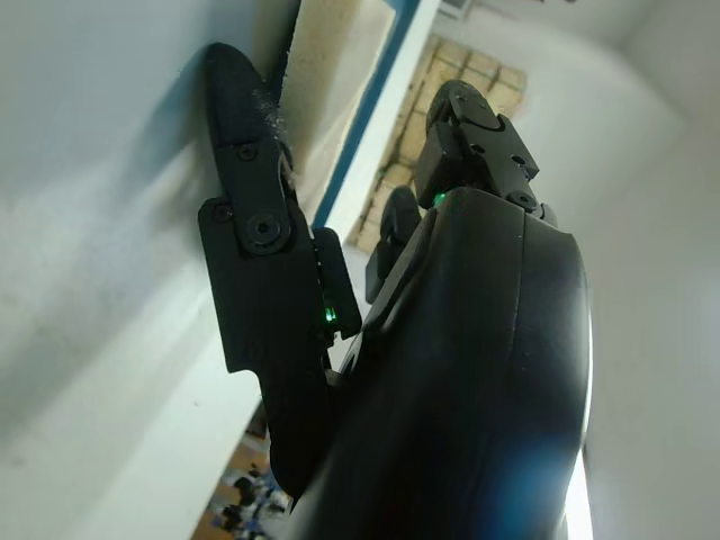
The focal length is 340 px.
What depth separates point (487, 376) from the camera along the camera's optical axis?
0.055 m

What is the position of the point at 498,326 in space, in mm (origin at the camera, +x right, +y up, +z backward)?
(26, -11, -59)

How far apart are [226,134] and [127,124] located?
0.071 feet

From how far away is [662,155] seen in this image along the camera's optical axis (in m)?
2.884

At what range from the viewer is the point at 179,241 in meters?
0.119

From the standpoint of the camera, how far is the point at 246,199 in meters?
0.076

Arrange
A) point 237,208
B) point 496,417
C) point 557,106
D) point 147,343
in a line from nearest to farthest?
point 496,417
point 237,208
point 147,343
point 557,106

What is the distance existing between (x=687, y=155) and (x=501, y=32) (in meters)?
1.789

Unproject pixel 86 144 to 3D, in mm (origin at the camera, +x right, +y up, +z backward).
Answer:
(-54, 25, -69)

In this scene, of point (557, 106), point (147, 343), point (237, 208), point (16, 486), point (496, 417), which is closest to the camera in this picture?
point (496, 417)

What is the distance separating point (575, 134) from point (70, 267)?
12.375 feet

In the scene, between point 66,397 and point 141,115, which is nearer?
point 141,115

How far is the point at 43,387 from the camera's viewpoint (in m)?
0.091

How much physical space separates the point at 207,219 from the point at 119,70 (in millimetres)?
34

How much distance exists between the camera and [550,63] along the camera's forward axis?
2871mm

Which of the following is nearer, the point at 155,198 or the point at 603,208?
the point at 155,198

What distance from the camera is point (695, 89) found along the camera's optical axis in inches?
102.15

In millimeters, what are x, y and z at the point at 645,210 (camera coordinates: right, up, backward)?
(2462, 439, -2758)

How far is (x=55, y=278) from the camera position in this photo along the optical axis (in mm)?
78

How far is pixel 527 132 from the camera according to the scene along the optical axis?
10.018ft

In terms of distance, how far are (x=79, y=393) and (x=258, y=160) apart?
0.316ft

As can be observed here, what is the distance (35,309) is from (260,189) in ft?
0.195

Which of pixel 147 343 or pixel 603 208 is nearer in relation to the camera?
pixel 147 343
